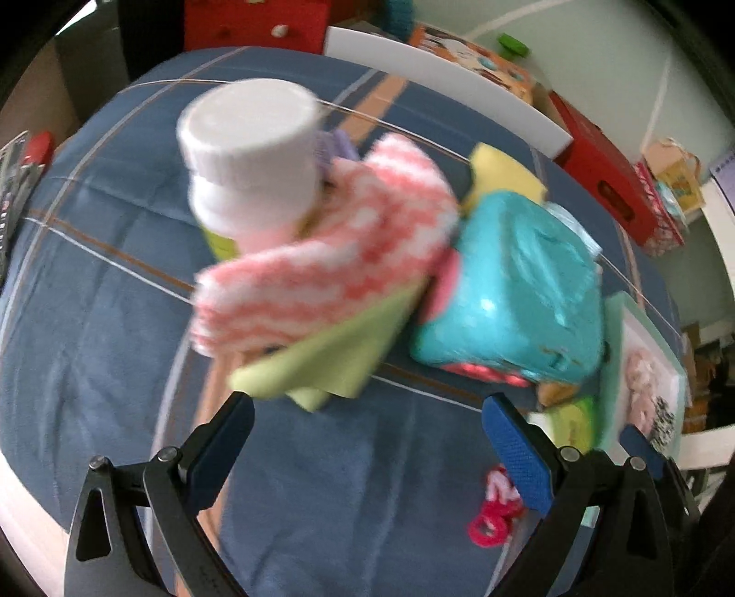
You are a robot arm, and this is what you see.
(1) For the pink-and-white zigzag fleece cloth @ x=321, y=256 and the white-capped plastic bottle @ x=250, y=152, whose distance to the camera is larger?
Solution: pink-and-white zigzag fleece cloth
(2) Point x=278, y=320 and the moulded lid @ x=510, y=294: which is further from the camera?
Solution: point x=278, y=320
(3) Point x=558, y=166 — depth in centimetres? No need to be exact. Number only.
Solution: 30
